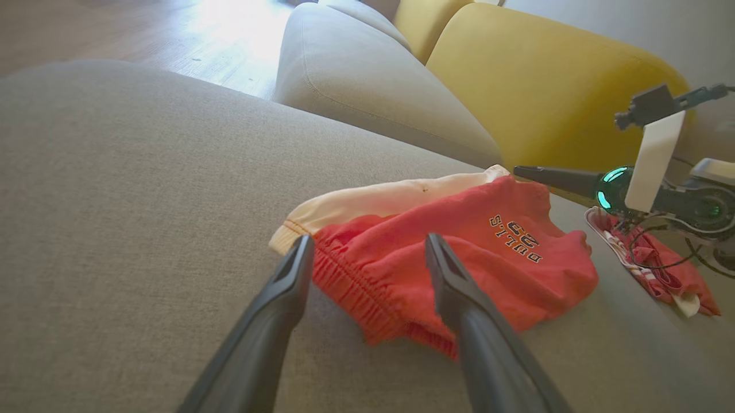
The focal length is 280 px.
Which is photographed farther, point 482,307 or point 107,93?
point 107,93

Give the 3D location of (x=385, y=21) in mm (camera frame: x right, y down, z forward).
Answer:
(128, -1166, 1837)

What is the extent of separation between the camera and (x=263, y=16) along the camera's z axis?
7.071 feet

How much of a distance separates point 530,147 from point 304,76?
0.584 m

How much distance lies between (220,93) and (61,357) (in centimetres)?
27.7

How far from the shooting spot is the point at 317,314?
0.156 metres

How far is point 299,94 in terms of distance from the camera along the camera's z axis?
0.572 meters

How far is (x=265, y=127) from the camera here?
0.284 m

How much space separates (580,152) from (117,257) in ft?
2.778

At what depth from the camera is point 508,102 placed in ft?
2.737

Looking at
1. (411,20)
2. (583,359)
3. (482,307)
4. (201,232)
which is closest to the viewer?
(482,307)

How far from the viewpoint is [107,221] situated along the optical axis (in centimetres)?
15.0

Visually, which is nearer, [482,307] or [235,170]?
[482,307]

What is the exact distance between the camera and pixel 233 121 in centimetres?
27.0

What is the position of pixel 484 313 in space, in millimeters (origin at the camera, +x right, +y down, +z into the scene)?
(30, 29, 70)

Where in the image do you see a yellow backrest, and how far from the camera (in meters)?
(545,86), 0.726 meters

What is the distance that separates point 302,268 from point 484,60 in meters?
1.156

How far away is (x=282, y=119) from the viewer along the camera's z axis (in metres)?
0.312

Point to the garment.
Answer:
(463, 254)
